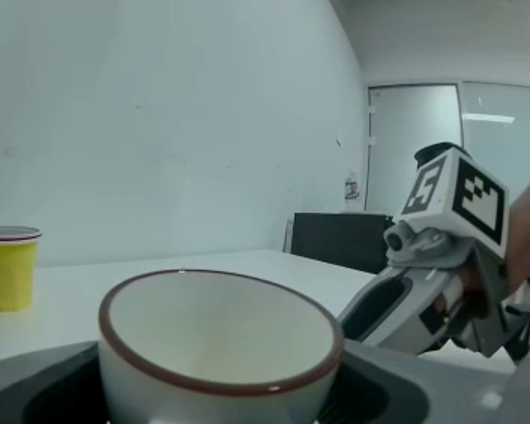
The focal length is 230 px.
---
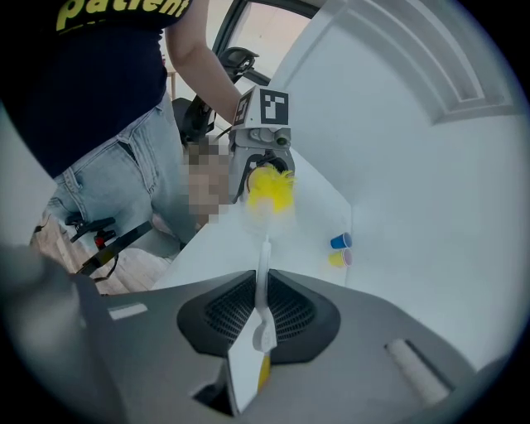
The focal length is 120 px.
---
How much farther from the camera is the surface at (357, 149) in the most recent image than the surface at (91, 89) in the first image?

18.3 inches

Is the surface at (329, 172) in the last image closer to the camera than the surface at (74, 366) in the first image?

no

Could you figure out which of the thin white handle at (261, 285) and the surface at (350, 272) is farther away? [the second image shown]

the surface at (350, 272)

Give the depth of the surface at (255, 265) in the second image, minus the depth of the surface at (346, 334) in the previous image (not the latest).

6.7 inches

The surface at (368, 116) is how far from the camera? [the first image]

about 91.2 inches

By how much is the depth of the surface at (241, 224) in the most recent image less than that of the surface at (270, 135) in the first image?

16.9 inches

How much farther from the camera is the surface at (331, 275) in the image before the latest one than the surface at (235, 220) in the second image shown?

7.3 inches

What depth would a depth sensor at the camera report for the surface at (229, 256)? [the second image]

about 12.8 inches

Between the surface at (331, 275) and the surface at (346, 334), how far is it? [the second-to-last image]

about 15.8 inches

